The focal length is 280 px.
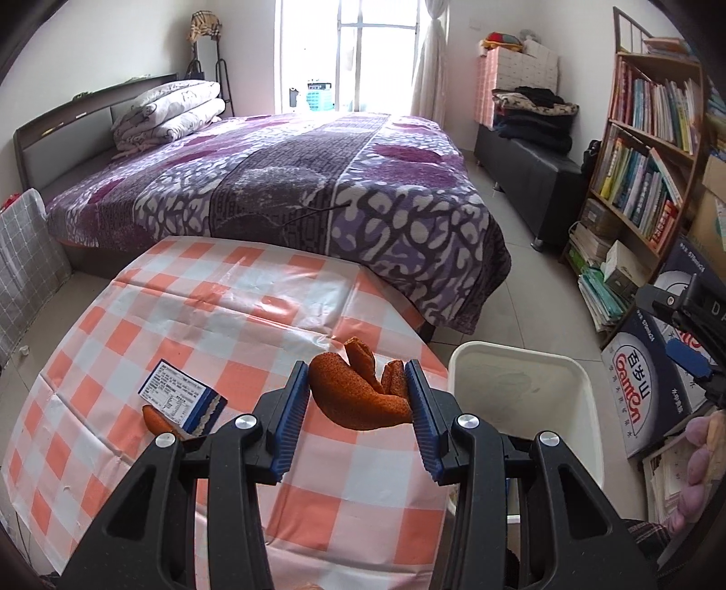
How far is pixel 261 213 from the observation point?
0.47 meters

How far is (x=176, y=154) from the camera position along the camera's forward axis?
0.83 metres

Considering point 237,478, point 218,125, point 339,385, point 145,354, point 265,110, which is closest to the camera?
point 237,478

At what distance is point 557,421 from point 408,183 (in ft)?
1.56

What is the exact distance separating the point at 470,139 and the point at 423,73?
691mm

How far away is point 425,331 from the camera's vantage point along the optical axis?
62.7cm

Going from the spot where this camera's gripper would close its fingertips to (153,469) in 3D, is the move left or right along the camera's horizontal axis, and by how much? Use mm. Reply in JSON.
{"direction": "left", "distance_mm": 55}

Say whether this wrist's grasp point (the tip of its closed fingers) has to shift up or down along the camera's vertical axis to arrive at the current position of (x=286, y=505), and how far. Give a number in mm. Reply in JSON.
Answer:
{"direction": "down", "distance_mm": 144}

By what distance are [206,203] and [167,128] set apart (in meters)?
1.21

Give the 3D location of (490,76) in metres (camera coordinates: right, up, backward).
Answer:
(0.891, 1.497, -1.259)

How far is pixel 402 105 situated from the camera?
6.369ft

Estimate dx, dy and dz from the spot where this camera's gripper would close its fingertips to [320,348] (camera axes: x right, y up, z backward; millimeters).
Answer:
(-41, -19, -179)

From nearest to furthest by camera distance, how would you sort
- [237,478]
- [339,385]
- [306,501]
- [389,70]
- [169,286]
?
[237,478]
[339,385]
[306,501]
[169,286]
[389,70]

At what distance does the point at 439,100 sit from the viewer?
169.0 centimetres

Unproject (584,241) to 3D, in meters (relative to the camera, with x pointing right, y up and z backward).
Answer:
(0.846, 0.220, -0.772)

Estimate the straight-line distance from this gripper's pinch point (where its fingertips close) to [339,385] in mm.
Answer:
29

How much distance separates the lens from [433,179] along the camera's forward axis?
50.9 cm

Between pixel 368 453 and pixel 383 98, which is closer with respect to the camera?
pixel 368 453

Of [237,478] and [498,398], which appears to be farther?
[498,398]

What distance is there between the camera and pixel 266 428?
75 mm

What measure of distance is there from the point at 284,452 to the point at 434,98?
7.794ft

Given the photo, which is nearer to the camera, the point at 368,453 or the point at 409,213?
the point at 368,453

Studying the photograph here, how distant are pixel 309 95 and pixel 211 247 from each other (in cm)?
237.5

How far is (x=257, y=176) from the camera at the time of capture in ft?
1.64

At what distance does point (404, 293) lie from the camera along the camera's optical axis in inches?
20.34

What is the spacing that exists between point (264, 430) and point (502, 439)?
7.2 cm

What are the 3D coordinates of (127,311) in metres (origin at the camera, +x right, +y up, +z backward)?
(-0.366, -0.018, -0.334)
